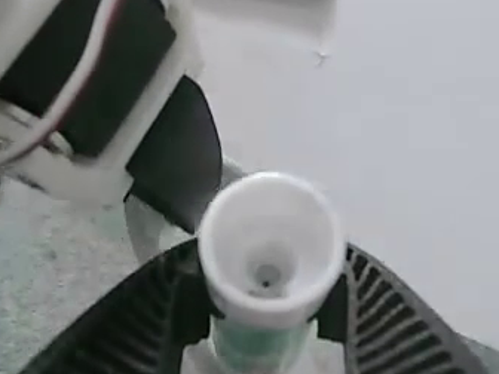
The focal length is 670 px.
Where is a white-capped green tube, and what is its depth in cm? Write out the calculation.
Pixel: (265, 245)
Endpoints: (207, 285), (344, 268)
Size in the image = √((344 − 207)² + (285 − 268)²) = 138 px
Actual size ≈ 2.3 cm
Distance = focal length × actual size ÷ size in the image = 670 × 2.3 ÷ 138 = 11.2 cm
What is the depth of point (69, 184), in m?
0.125
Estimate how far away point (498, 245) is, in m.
0.511
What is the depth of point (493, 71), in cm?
51.8
